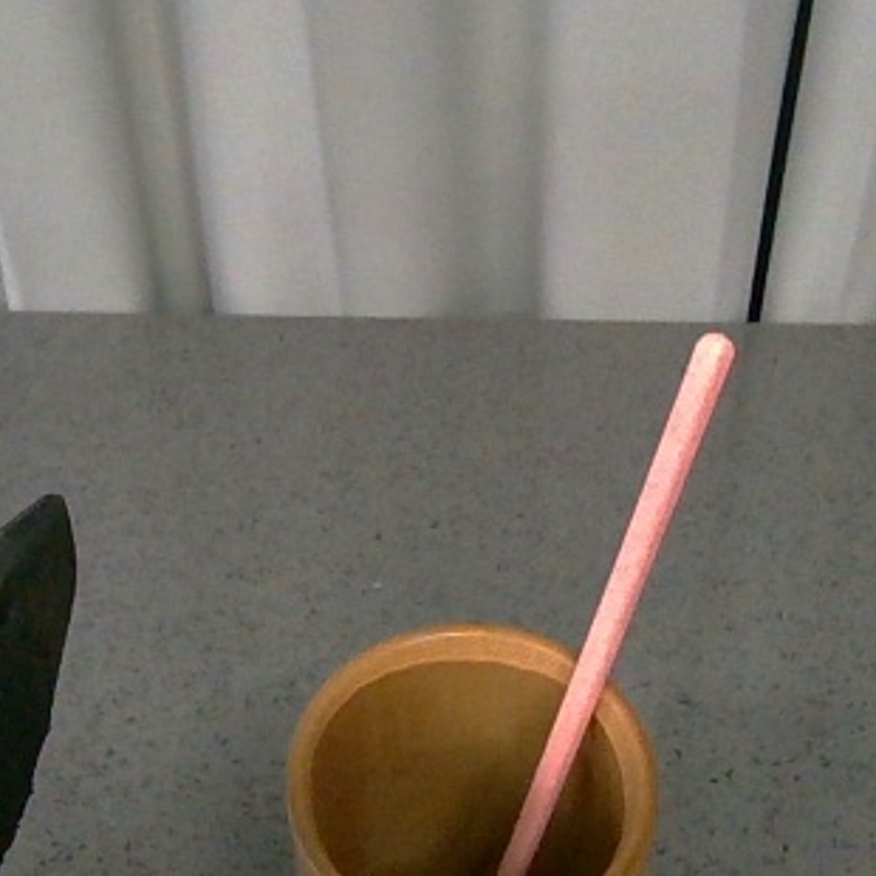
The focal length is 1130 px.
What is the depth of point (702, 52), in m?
0.569
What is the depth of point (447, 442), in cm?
56.4
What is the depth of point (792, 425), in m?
0.574
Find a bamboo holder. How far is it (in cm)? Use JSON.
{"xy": [473, 784], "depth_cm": 30.1}
